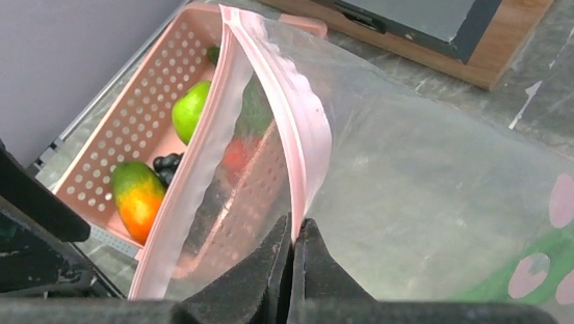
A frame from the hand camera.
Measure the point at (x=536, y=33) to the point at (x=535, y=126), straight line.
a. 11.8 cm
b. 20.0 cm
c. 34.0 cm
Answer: a. 11.8 cm
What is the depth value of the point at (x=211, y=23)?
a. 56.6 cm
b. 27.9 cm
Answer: a. 56.6 cm
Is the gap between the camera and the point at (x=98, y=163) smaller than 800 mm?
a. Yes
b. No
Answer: a. Yes
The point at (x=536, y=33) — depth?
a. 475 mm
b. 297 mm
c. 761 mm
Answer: a. 475 mm
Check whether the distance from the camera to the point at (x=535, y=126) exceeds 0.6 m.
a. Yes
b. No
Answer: b. No
